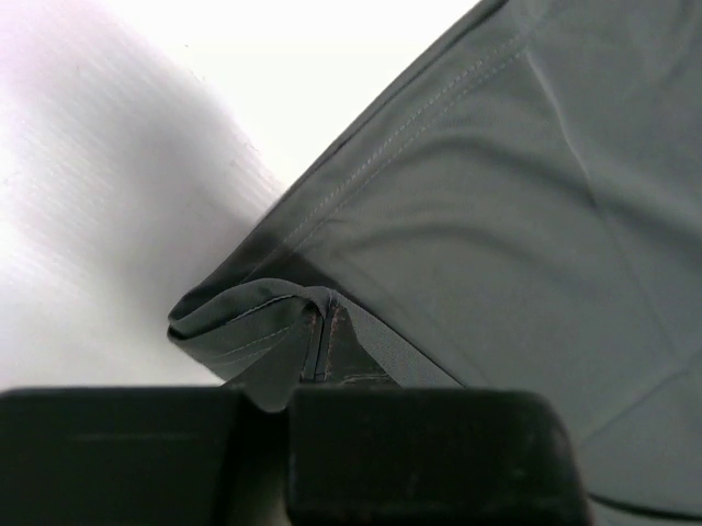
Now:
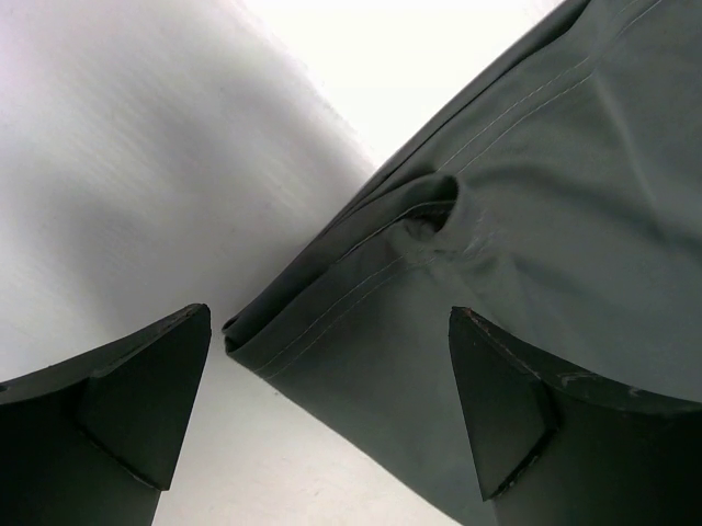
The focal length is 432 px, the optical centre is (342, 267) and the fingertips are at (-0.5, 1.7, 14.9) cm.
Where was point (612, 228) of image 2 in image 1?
[549, 193]
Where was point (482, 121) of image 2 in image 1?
[428, 93]
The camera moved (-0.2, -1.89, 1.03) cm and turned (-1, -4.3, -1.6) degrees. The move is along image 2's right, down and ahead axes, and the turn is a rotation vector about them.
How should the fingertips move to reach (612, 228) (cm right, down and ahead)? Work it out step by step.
In image 1: (549, 193)
Lens distortion: small
With the camera's turn undone = (549, 193) rotated by (1, 4.3, 1.6) degrees = (593, 189)
Disparity in y = 189 - 228 = -39 px
Pixels from centre = 189 - 267 = -78 px
Depth = (focal length * move down - pixels from centre * move ahead) / disparity = (432 * (-1.89) - (-78) * 1.03) / (-39) = (-816.48 - (-80.34)) / (-39) = -736.14 / (-39) = 18.9 cm
Right of the camera: about 12.0 cm
Down from the camera: about -1.7 cm
Offset = (right, down, depth) - fingertips = (12.0, -1.7, 18.9) - (-0.5, 1.7, 14.9) = (12.5, -3.4, 4.0) cm
Between the fingers? no
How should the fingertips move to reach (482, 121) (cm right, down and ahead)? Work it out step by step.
In image 1: (428, 93)
Lens distortion: small
With the camera's turn undone = (428, 93) rotated by (1, 4.3, 1.6) degrees = (468, 84)
Disparity in y = 84 - 121 = -37 px
Pixels from centre = 84 - 267 = -183 px
Depth = (focal length * move down - pixels from centre * move ahead) / disparity = (432 * (-1.89) - (-183) * 1.03) / (-37) = (-816.48 - (-188.49)) / (-37) = -627.99 / (-37) = 17.0 cm
Right of the camera = (x - centre x) * depth / focal length = (482 - 342) * 17.0 / 432 = 5.5 cm
Down from the camera = (y - centre y) * depth / focal length = (121 - 267) * 17.0 / 432 = -5.7 cm
Offset = (right, down, depth) - fingertips = (5.5, -5.7, 17.0) - (-0.5, 1.7, 14.9) = (6.0, -7.4, 2.1) cm
Between the fingers? no
